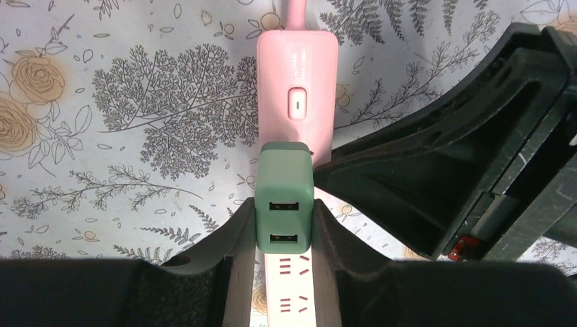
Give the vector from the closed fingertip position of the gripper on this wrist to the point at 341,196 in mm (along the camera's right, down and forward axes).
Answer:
(33, -1, 26)

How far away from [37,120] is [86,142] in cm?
2.9

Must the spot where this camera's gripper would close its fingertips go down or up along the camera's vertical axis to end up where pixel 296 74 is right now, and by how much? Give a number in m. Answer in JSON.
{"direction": "up", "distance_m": 0.068}

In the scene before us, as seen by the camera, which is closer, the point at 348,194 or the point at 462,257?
the point at 462,257

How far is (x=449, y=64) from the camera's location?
19.1 cm

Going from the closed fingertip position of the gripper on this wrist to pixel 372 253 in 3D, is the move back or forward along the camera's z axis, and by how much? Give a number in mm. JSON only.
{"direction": "back", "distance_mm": 69}

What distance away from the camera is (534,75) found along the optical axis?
0.088 metres

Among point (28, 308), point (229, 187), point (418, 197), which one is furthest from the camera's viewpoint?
point (229, 187)

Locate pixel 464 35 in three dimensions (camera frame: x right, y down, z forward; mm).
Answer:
(111, -84, 184)

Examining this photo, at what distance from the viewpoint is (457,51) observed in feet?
0.617

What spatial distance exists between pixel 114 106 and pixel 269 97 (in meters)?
0.101

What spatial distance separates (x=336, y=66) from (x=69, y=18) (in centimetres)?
15.0

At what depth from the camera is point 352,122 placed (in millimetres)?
202

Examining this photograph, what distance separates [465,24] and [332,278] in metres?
0.191

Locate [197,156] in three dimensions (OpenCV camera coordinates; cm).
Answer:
(-6.4, -0.7, 20.2)

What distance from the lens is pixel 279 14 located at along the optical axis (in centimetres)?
17.0

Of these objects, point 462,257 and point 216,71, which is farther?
point 216,71

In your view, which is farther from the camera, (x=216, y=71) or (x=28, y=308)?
(x=216, y=71)

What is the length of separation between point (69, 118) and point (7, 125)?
0.037m

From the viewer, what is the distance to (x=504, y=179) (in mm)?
109

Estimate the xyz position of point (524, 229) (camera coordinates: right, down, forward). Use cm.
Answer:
(9.2, 2.5, 11.4)

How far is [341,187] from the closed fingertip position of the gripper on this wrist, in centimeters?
3.9

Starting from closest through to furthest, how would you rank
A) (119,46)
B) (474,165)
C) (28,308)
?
(28,308) → (474,165) → (119,46)

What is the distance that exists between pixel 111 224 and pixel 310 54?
0.189m

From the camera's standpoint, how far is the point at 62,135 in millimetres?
187

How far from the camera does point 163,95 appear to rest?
0.600ft

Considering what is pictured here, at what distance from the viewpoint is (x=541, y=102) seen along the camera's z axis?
0.296ft
